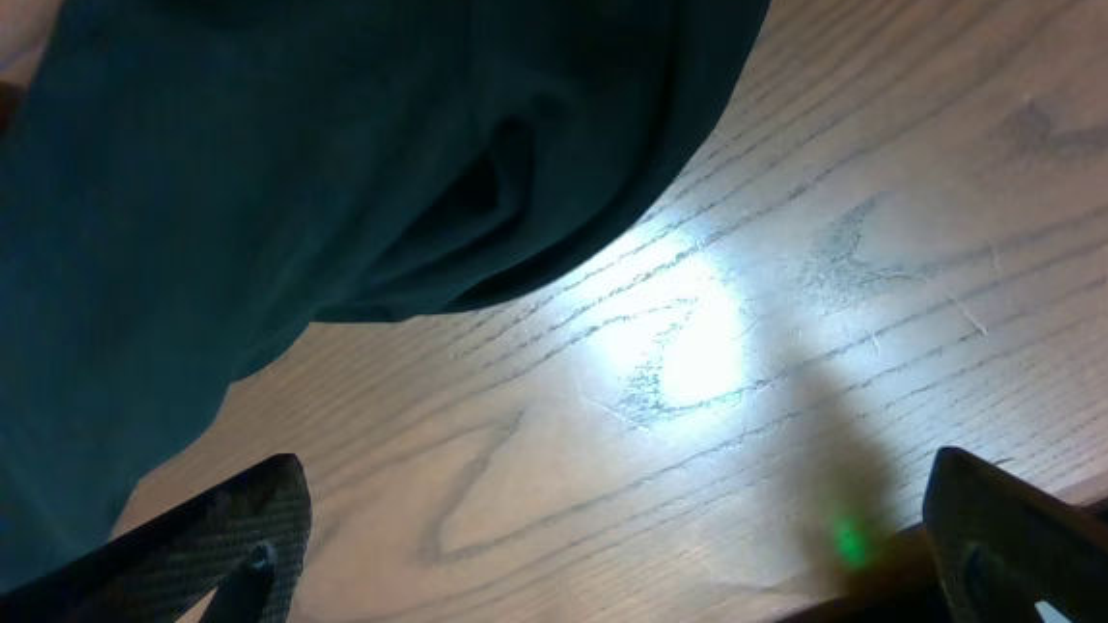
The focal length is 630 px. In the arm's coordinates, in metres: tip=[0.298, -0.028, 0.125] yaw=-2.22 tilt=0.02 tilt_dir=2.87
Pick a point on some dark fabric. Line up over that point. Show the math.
Dark fabric: pixel (354, 122)
Where the gripper would land: (611, 208)
Gap right in the image ≈ -0.081 m
Gap up in the image ≈ 0.030 m
Image right, in the arm's axes = (cos(yaw), sin(yaw)) = (cos(-2.22), sin(-2.22)) = (-0.605, -0.797)
Image up, in the arm's axes = (-sin(yaw), cos(yaw)) = (0.797, -0.605)
Move = gap right × image right + gap up × image up = -0.081 × (-0.605, -0.797) + 0.030 × (0.797, -0.605) = (0.073, 0.046) m
Target = tip + move = (0.298, -0.028) + (0.073, 0.046) = (0.371, 0.018) m
Distance to move = √(0.073² + 0.046²) = 0.086 m
Lined up to begin with (within 0.02 m)? 0.086 ≥ 0.02, so no
